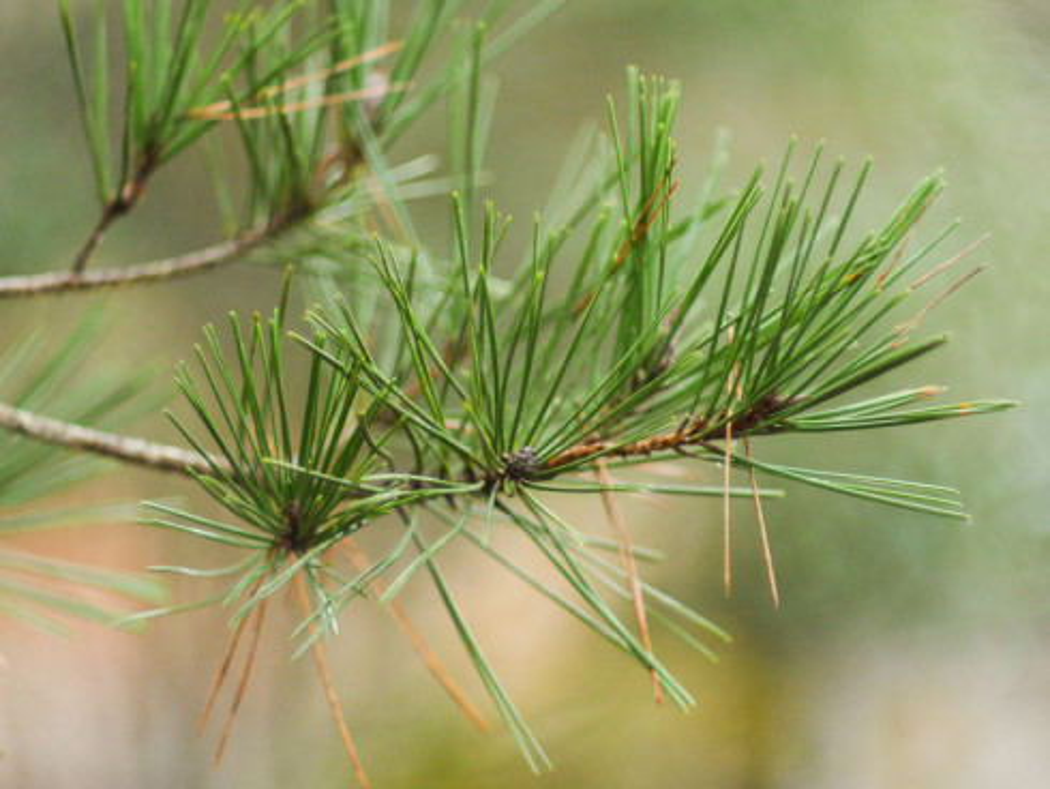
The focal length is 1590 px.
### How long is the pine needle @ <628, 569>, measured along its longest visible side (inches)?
3.1 in

